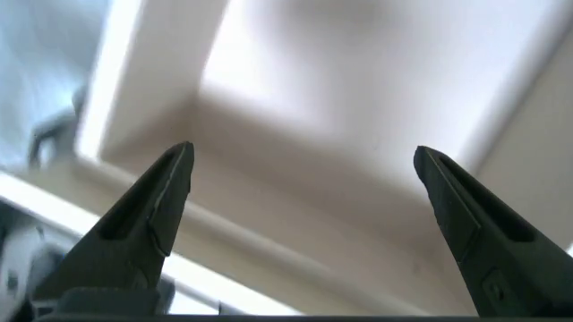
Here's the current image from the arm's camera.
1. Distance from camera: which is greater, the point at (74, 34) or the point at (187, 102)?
The point at (74, 34), by depth.
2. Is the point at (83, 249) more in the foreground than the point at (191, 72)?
Yes
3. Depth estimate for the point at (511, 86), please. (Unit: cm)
I'd estimate 30.6 cm.
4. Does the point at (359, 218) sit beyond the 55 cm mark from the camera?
No
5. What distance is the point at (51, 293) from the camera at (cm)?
It's roughly 6.8 cm from the lens.
